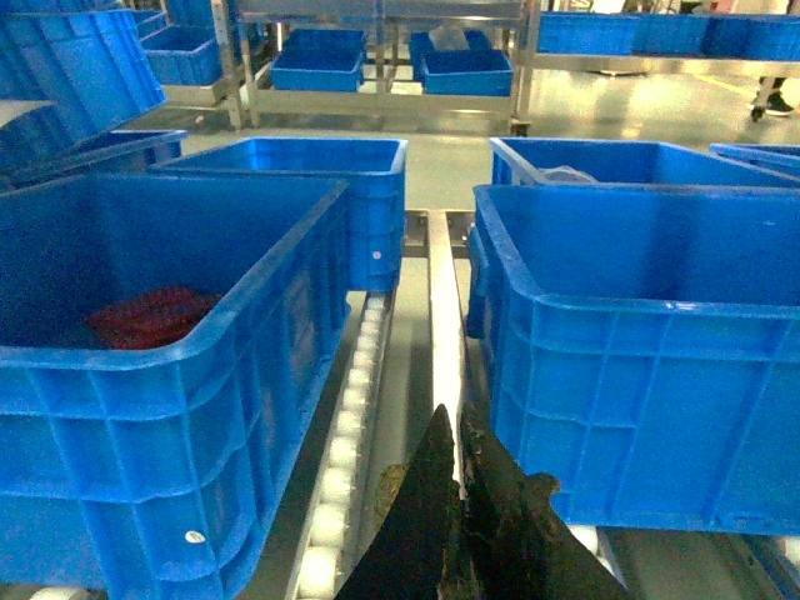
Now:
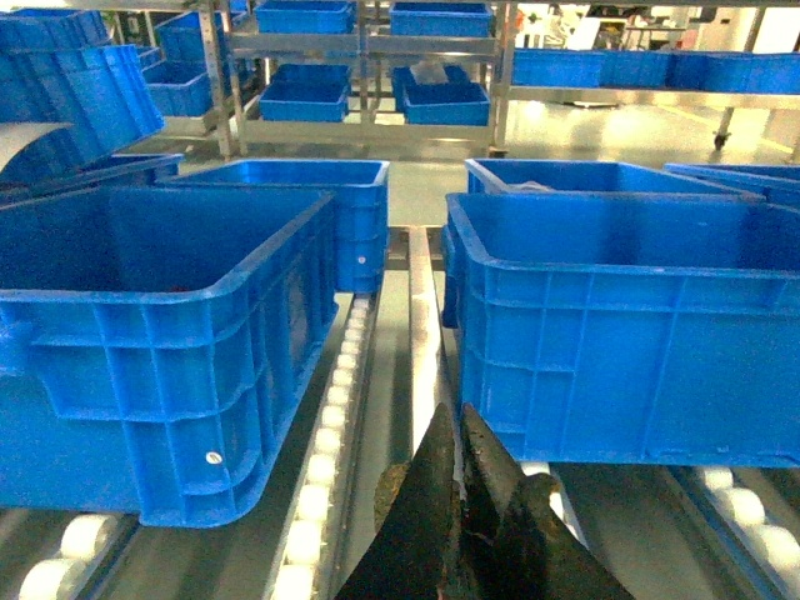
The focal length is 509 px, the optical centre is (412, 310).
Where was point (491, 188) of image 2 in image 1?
[521, 174]
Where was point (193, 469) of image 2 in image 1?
[169, 549]
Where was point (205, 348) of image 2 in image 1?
[177, 418]
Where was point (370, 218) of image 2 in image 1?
[387, 209]
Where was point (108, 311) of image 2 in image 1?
[51, 376]
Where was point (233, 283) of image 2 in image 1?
[212, 332]
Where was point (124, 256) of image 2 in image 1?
[116, 250]
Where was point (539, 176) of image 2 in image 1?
[572, 160]
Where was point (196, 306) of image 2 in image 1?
[162, 370]
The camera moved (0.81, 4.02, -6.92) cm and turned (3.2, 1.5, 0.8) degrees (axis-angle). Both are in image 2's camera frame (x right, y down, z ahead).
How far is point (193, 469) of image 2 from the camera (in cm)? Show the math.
Same point in image 1: (169, 549)
Lens distortion: small
Without the rotation = (169, 549) rotated by (-3.2, -1.5, -0.8) degrees = (149, 592)
Parallax in y = 592 - 469 = 123 px
Pixels from centre = 592 - 310 = 282 px
Depth = (focal length × move down - pixels from centre × move ahead) / parallax = (509 × 4.02 - 282 × (-6.92)) / 123 = (2046.18 - (-1951.44)) / 123 = 3997.62 / 123 = 32.5 cm
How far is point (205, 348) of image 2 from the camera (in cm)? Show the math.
Same point in image 1: (177, 418)
Lens distortion: small
Without the rotation = (177, 418) rotated by (-3.2, -1.5, -0.8) degrees = (159, 453)
Parallax in y = 453 - 348 = 105 px
Pixels from centre = 453 - 310 = 143 px
Depth = (focal length × move down - pixels from centre × move ahead) / parallax = (509 × 4.02 - 143 × (-6.92)) / 105 = (2046.18 - (-989.56)) / 105 = 3035.74 / 105 = 28.9 cm
